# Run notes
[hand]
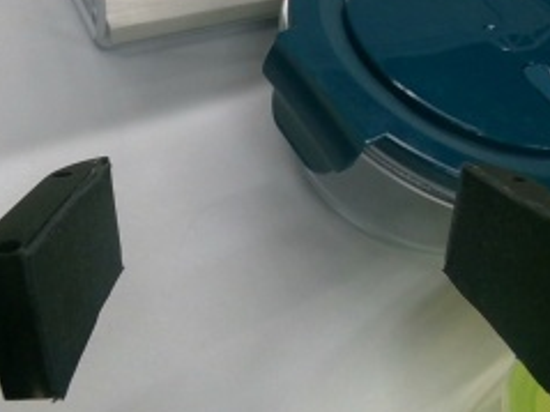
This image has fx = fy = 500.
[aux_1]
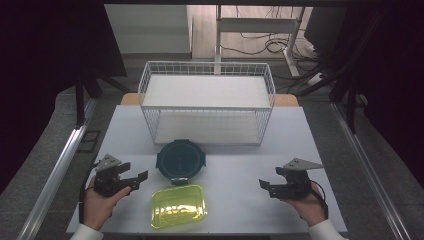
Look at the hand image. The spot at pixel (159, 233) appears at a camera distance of 18.8 cm.
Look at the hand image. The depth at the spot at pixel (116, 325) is 16.6 cm.
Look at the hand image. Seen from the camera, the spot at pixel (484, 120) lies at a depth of 16.0 cm.
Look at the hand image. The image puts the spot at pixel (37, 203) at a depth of 8.4 cm.
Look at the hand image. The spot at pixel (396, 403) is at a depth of 17.4 cm.
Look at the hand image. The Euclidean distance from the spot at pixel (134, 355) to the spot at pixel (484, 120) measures 13.5 cm.
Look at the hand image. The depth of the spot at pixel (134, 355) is 16.3 cm.
